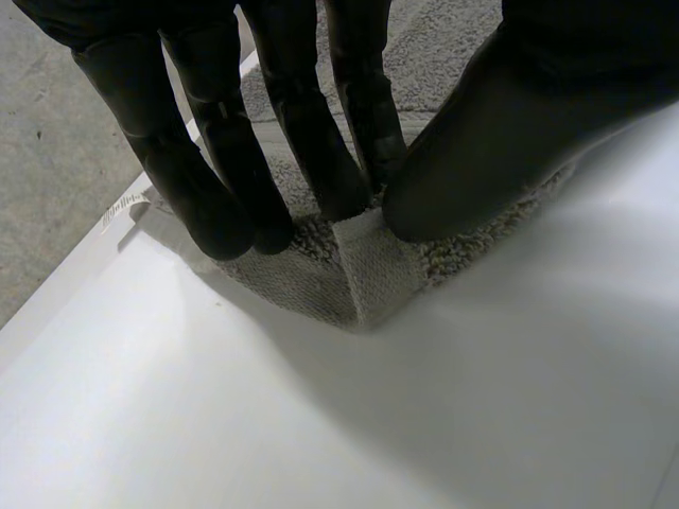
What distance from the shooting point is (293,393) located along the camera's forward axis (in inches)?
4.71

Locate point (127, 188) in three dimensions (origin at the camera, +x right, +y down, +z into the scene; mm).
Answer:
(-257, -84, 500)

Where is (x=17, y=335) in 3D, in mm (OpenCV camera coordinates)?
(-299, 72, 382)

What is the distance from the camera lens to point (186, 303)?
0.198 metres

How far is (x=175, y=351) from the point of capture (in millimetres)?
177

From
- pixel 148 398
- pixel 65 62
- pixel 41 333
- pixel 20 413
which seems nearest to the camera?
pixel 148 398

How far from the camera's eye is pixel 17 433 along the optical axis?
23.3cm

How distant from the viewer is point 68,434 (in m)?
0.193

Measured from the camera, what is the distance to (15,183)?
437mm

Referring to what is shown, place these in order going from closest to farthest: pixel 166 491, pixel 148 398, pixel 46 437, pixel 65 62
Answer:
1. pixel 166 491
2. pixel 148 398
3. pixel 46 437
4. pixel 65 62

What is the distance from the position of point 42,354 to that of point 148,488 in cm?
22.1

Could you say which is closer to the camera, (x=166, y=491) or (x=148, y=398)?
(x=166, y=491)

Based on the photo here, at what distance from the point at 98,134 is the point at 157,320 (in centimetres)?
36.7

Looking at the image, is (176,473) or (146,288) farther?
(146,288)

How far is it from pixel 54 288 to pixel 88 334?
0.194m

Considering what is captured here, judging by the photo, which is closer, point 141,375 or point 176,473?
point 176,473

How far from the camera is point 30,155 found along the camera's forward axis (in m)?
0.439

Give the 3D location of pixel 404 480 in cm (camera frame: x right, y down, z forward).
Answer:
(1.3, 4.7, 8.7)

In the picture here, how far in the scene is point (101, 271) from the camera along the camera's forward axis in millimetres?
331

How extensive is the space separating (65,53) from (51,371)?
359 mm

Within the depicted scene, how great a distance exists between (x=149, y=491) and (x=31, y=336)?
11.54 inches

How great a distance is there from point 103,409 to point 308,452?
129 mm

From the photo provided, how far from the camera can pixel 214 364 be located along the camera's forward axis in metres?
0.153
